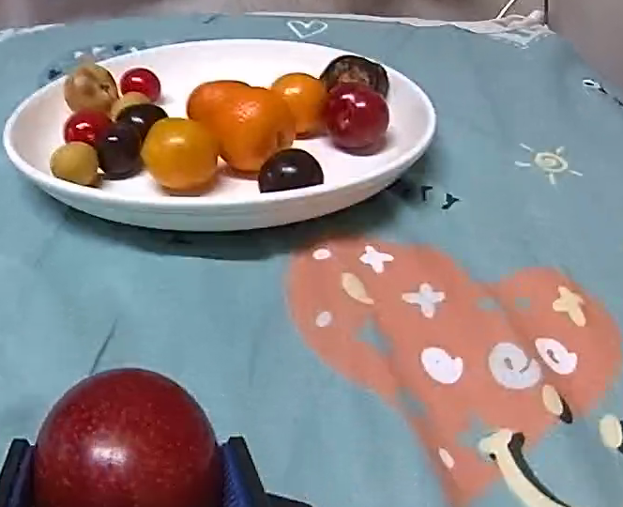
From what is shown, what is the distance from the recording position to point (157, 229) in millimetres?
272

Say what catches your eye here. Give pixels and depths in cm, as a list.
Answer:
- red plum (123,464): 9.4 cm

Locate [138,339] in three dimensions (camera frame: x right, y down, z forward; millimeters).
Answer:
(-66, 33, 211)

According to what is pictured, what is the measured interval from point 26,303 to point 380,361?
148 mm

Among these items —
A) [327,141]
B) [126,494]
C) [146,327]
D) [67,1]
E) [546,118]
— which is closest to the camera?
[126,494]

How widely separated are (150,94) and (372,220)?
195 mm

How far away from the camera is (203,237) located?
0.269m

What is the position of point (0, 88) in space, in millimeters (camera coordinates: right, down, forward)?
(-263, -153, 441)

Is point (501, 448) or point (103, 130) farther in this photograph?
point (103, 130)

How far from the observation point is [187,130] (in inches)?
11.03

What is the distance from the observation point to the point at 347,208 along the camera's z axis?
0.294m

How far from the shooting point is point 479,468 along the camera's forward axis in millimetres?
173

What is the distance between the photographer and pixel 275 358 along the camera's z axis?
0.208 m

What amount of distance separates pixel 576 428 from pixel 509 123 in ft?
0.827

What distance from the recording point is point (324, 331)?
221 millimetres

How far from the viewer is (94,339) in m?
0.209

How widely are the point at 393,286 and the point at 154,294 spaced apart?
102 mm

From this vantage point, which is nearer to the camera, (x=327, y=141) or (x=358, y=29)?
(x=327, y=141)
